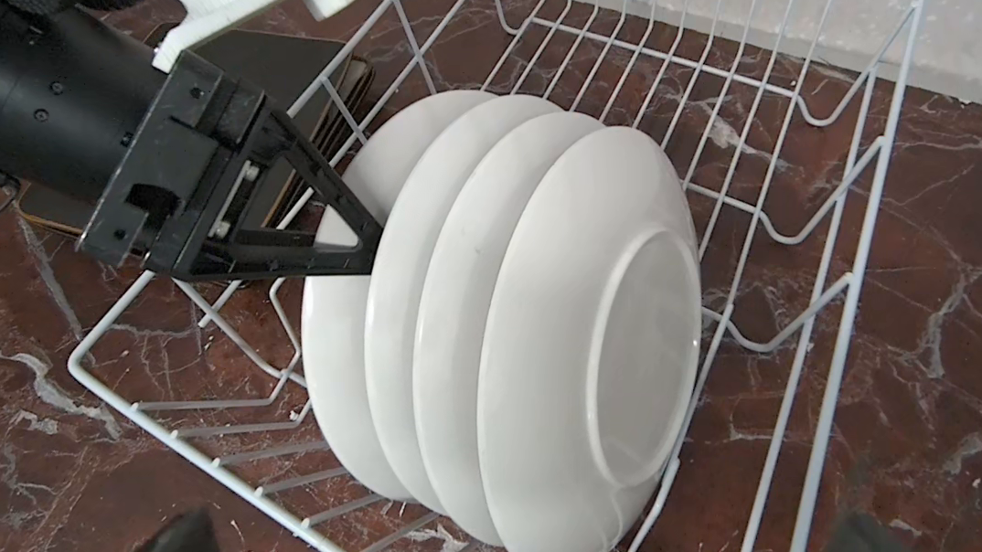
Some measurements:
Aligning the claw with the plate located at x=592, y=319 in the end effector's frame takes 3.6 centimeters right and 7.1 centimeters down.
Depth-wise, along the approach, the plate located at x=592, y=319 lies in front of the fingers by 14.2 centimeters.
